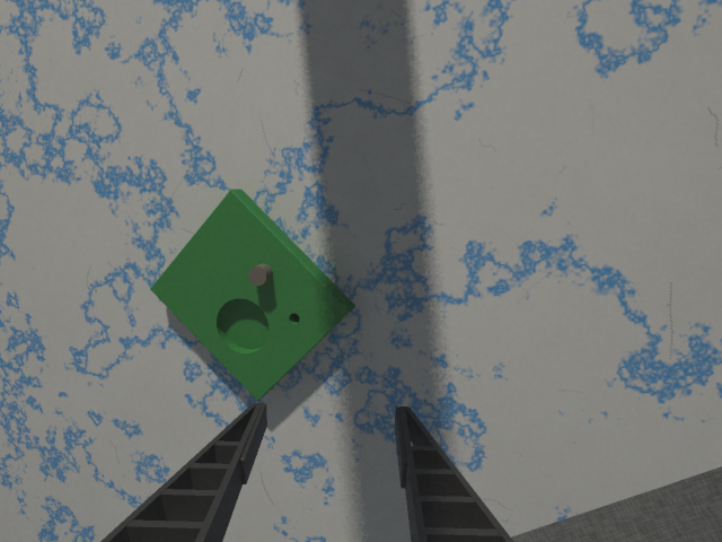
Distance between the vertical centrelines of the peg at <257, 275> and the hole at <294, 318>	1 inch
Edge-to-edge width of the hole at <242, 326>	1 inch
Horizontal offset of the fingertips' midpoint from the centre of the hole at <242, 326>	2 inches
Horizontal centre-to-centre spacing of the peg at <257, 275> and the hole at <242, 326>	1 inch
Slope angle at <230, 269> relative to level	0°
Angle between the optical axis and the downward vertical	16°
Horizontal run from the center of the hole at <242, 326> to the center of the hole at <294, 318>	1 inch
